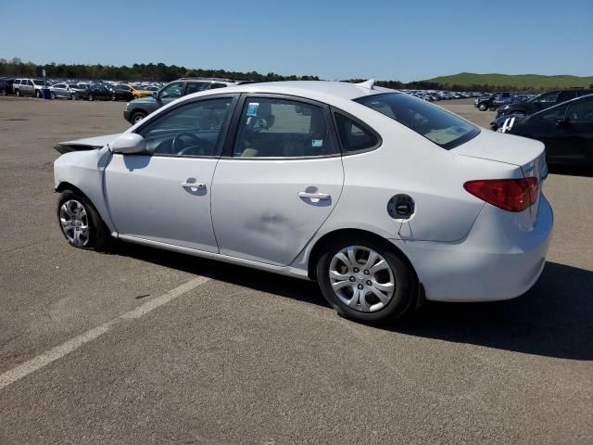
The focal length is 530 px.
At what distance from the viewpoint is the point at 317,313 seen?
12.8 feet

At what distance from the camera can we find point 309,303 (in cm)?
410

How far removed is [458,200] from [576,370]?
1.23 metres

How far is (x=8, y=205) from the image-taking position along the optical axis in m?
7.06

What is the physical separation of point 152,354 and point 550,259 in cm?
379

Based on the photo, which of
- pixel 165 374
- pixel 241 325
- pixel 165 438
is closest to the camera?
pixel 165 438

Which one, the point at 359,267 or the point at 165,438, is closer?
the point at 165,438

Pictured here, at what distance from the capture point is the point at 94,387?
2.97 metres

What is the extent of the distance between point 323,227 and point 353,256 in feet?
0.93

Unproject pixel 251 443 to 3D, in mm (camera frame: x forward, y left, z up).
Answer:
(2523, 216, -1061)

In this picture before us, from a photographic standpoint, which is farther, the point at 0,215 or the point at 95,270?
the point at 0,215

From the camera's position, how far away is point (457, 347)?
135 inches

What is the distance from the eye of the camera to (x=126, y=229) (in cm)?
477

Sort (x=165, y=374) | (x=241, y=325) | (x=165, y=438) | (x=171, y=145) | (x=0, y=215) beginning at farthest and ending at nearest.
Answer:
(x=0, y=215), (x=171, y=145), (x=241, y=325), (x=165, y=374), (x=165, y=438)

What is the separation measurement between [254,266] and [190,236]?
0.62m

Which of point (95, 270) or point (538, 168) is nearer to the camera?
point (538, 168)

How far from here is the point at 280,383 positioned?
9.87 ft

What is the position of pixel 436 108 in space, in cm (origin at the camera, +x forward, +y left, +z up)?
(446, -119, 96)

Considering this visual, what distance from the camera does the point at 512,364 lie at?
3209 mm

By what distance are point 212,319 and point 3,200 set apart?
16.6 ft

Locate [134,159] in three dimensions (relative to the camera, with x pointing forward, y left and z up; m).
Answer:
(4.52, 1.39, 0.54)

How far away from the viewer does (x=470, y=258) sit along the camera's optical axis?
10.6 feet

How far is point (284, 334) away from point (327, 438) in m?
1.10
